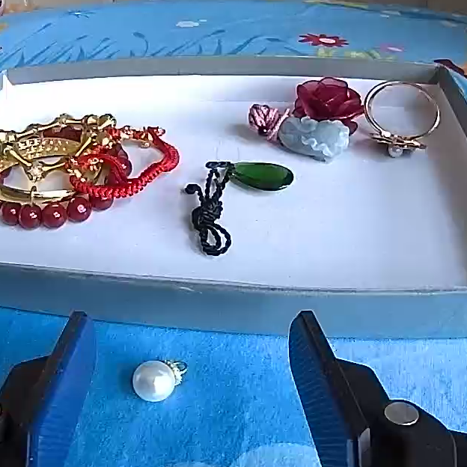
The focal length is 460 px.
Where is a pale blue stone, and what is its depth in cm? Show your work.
Position in the image: (307, 136)
Opposite edges: (277, 135), (349, 142)
Size in the image = sqrt((349 - 277)**2 + (142 - 135)**2) = 72 px
True size ~ 3.8 cm
Distance from the camera = focal length * true size / size in the image = 460 * 3.8 / 72 = 24.3 cm
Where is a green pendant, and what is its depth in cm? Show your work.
Position in the image: (269, 177)
Opposite edges: (232, 172), (293, 180)
Size in the image = sqrt((293 - 232)**2 + (180 - 172)**2) = 62 px
True size ~ 2.9 cm
Distance from the camera = focal length * true size / size in the image = 460 * 2.9 / 62 = 21.5 cm
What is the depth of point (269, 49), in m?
0.356
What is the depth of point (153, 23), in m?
0.427
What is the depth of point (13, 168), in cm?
24.3
